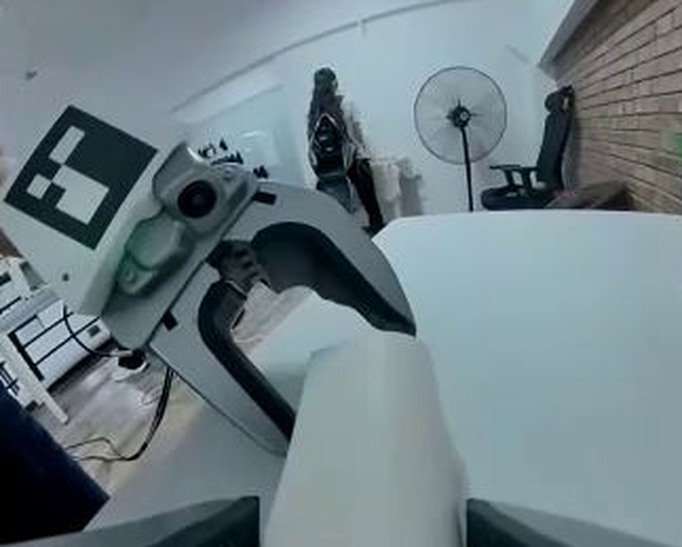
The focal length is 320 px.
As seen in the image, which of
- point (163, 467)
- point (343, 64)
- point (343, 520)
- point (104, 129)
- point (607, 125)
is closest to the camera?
point (343, 520)

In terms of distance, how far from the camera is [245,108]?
369.3 cm

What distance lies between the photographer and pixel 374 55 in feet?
9.526

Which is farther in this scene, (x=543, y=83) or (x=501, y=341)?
(x=543, y=83)

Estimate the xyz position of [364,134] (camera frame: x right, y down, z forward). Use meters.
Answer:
(0.224, -1.437, 3.262)

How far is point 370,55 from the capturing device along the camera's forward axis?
291.9 cm

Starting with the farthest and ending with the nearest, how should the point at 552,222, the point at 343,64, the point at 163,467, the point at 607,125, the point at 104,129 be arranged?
the point at 343,64 → the point at 607,125 → the point at 552,222 → the point at 163,467 → the point at 104,129

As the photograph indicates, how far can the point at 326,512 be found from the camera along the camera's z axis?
68mm

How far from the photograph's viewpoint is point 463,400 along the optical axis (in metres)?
0.151

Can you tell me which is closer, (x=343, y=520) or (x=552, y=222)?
(x=343, y=520)

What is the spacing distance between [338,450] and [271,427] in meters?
0.059

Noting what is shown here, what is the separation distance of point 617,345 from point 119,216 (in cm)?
27.5

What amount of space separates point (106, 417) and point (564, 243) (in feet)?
8.015

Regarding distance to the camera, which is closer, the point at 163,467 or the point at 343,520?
the point at 343,520

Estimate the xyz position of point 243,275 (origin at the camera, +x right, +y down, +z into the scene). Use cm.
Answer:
(-5.3, 0.0, 17.4)

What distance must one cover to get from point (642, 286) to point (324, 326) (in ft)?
0.923

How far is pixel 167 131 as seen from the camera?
0.132 meters

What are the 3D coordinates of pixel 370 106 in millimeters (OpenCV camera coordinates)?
(275, -1672, 3122)

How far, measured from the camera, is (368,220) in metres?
2.815

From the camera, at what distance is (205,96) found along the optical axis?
3.808m

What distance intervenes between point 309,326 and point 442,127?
2.899 meters

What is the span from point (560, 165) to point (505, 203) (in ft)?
1.502

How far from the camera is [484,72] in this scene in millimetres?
2558
